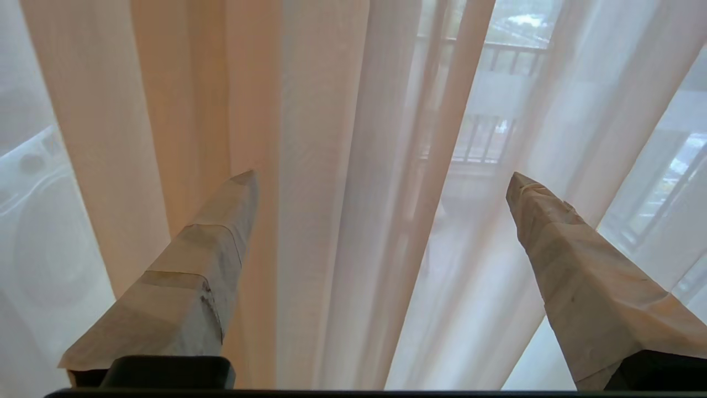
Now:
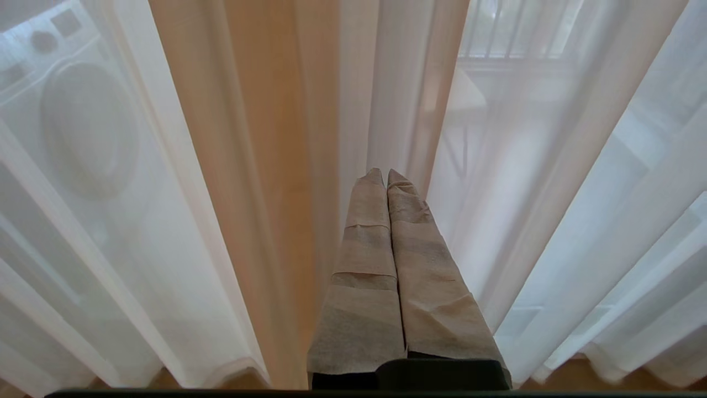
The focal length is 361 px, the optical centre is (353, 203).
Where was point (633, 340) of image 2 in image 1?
out of view
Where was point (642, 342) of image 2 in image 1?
out of view
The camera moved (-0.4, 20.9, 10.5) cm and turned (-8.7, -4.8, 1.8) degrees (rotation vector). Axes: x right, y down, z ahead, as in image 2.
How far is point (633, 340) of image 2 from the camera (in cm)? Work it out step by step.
Match in image 1: out of view, so can't triangulate
Depth ≈ 102.7 cm
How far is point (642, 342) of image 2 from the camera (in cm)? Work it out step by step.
Match in image 1: out of view, so can't triangulate
Depth ≈ 102.1 cm
